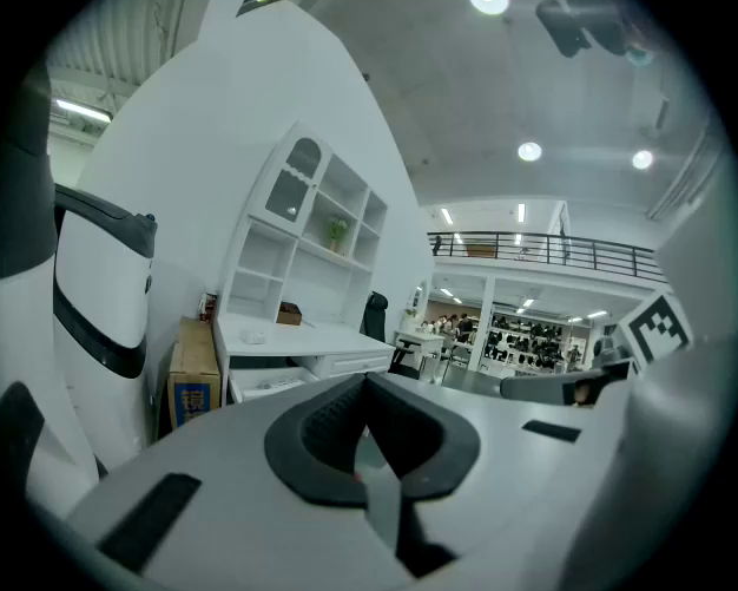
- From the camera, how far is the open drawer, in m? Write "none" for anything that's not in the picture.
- 0.62 m.
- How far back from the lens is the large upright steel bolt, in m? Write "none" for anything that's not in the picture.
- none
